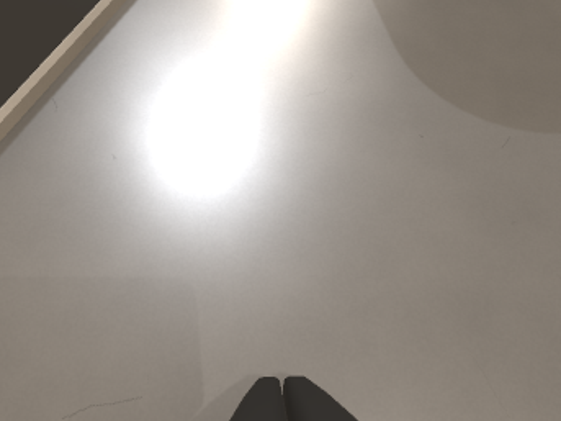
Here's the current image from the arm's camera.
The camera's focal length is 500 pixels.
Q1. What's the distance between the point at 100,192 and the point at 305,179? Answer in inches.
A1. Roughly 2 in.

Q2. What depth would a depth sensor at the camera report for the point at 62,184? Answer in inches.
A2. Roughly 5 in.

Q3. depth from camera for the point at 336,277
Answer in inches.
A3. Roughly 5 in.

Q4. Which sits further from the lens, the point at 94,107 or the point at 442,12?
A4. The point at 442,12.

